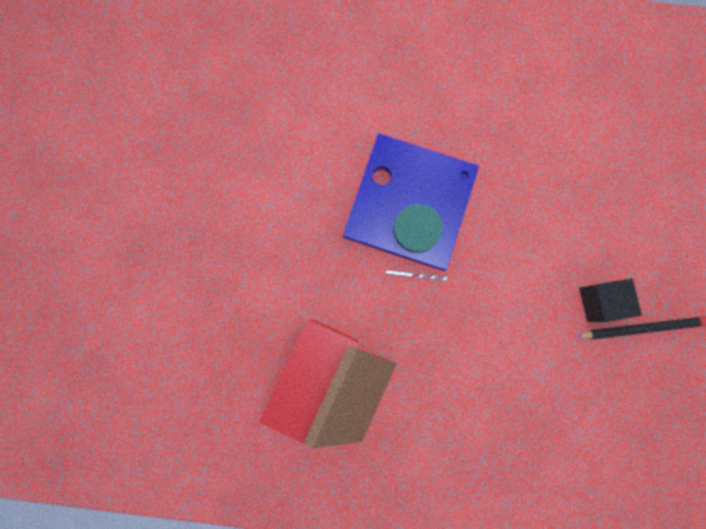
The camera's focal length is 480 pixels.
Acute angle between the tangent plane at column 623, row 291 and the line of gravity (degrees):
90 deg
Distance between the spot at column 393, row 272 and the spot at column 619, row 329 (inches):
9.5 in
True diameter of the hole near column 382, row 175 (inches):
0.8 in
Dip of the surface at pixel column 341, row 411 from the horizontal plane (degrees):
65 deg
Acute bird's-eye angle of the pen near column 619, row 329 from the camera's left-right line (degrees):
7 deg
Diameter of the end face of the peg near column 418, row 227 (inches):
2.0 in
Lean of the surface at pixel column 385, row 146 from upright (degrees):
90 deg
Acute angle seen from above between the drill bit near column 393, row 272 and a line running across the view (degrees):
6 deg
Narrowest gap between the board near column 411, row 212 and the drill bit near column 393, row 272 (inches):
0.2 in
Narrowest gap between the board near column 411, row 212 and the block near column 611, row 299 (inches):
5.6 in
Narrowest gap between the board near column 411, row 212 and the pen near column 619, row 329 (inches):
6.0 in
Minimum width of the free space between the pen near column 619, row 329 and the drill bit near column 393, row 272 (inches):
5.8 in
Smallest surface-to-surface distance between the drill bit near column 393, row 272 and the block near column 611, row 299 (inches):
5.6 in
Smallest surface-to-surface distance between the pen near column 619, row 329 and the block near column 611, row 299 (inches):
0.3 in
